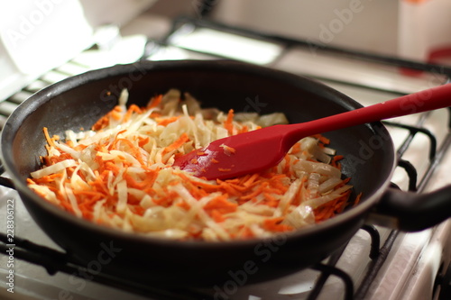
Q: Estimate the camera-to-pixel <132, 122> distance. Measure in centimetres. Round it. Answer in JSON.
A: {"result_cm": 59}
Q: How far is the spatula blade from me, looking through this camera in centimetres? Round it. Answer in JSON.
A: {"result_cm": 53}
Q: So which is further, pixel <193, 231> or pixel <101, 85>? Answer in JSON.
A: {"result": "pixel <101, 85>"}
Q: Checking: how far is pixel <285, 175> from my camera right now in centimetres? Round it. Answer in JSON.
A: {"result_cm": 54}
